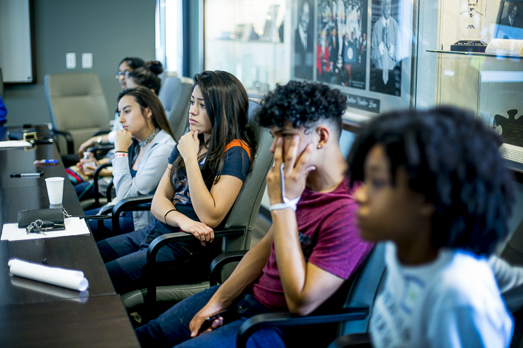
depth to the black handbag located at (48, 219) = 2.38 m
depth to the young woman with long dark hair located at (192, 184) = 2.53 m
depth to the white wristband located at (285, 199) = 1.94 m
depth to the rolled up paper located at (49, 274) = 1.98 m
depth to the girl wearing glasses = 4.52 m
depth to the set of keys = 2.34 m
